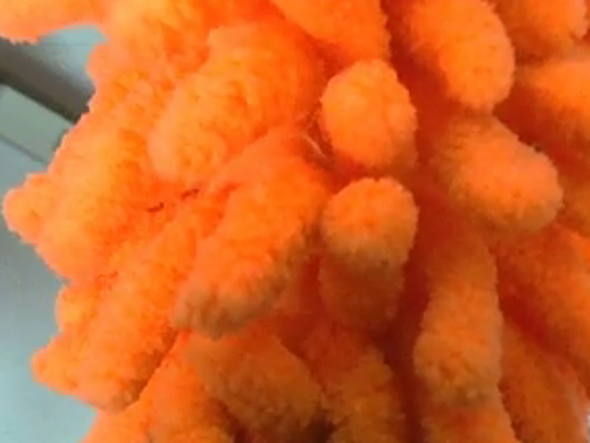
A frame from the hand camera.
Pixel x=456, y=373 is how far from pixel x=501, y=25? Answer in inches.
1.4 in
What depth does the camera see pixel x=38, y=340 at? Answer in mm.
469 mm
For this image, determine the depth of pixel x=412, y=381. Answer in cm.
8.2 cm
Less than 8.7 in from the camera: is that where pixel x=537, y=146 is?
Yes
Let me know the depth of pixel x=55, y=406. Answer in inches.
18.1 in
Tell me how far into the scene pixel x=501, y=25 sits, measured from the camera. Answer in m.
0.082 m
